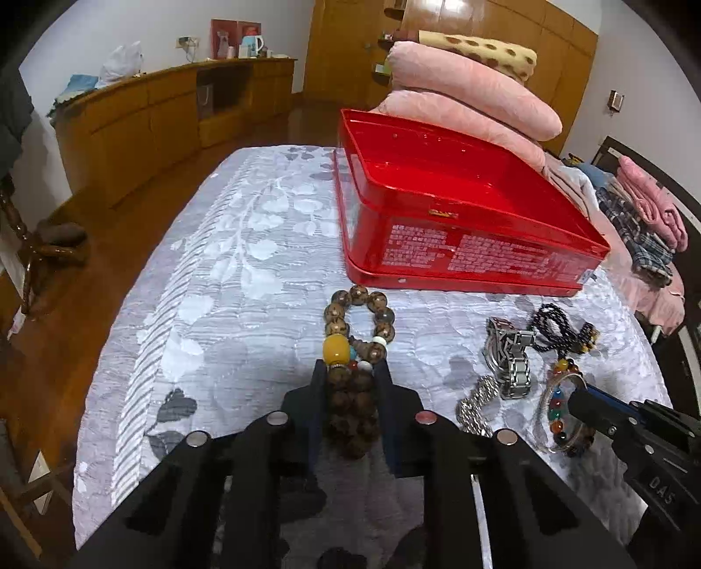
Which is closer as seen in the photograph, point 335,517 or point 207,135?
point 335,517

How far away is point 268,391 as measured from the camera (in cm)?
11.7

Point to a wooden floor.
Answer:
(93, 245)

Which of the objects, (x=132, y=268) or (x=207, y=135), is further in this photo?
(x=207, y=135)

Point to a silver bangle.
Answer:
(565, 394)

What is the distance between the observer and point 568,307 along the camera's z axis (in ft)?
0.647

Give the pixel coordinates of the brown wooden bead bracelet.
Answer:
(357,324)

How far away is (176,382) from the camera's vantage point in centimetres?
10.8

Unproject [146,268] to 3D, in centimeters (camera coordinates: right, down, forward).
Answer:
(-14.6, -2.1, 15.2)

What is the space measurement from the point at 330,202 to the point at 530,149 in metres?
0.925

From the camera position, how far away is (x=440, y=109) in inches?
27.18

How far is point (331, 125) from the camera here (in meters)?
2.055

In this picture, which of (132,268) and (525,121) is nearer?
(525,121)

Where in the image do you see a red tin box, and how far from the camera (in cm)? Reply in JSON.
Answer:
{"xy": [460, 219], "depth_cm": 13.3}

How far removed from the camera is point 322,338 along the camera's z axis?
0.464 feet

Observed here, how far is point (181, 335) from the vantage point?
0.412ft

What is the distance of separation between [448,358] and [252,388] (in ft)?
0.352

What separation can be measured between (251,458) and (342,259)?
14.6cm

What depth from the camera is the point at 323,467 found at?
9.9 cm

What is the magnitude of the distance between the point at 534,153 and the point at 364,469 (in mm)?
1072

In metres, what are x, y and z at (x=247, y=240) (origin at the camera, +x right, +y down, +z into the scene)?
(-0.075, -0.042, 0.182)
